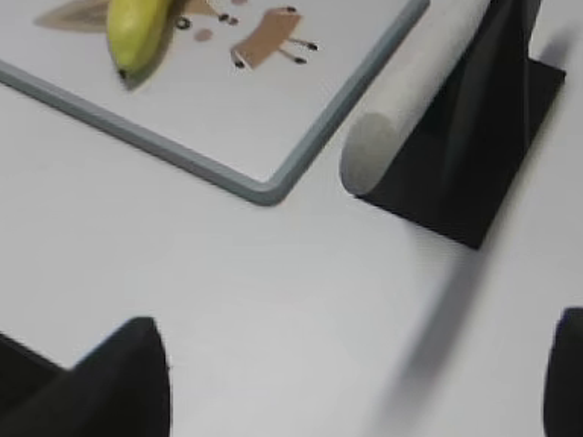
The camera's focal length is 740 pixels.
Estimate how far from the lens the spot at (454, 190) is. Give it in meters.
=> 0.412 meters
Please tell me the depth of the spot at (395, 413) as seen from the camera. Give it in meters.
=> 0.346 meters
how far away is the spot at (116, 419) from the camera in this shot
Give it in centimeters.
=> 9.9 centimeters
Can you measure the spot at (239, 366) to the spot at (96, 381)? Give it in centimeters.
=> 27.0 centimeters
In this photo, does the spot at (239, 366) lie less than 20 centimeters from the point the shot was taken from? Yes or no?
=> no
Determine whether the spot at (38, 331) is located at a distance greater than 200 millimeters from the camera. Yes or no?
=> yes
